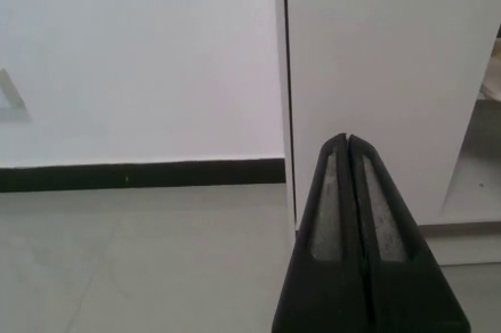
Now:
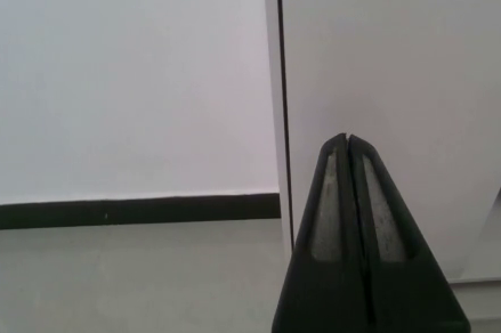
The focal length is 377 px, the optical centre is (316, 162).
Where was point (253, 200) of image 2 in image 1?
[260, 164]
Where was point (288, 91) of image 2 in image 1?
[292, 38]
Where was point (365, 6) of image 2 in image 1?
out of view
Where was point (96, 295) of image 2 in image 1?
[120, 245]
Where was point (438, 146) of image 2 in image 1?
[412, 89]
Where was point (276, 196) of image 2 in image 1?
[281, 162]
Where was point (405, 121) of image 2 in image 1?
[384, 66]
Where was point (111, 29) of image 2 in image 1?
[139, 5]
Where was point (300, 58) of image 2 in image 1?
[302, 11]
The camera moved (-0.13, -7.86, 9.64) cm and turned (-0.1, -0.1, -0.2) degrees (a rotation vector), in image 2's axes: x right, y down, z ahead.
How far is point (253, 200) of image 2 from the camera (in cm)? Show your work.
Same point in image 1: (260, 164)
Lens distortion: small
Without the rotation = (260, 164) rotated by (0.1, 0.1, 0.2) degrees = (261, 163)
Disparity in y = 163 - 200 = -37 px
Pixels from centre = 163 - 162 = 1 px
Depth = (focal length * move down - pixels from centre * move ahead) / disparity = (377 * (-7.86) - 1 * 9.64) / (-37) = (-2963.22 - 9.64) / (-37) = -2972.86 / (-37) = 80.3 cm
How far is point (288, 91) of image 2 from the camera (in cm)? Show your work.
Same point in image 1: (292, 38)
Lens distortion: small
Without the rotation = (292, 38) rotated by (0.1, 0.1, 0.2) degrees = (293, 37)
Disparity in y = 37 - 91 = -54 px
Pixels from centre = 37 - 162 = -125 px
Depth = (focal length * move down - pixels from centre * move ahead) / disparity = (377 * (-7.86) - (-125) * 9.64) / (-54) = (-2963.22 - (-1205)) / (-54) = -1758.22 / (-54) = 32.6 cm
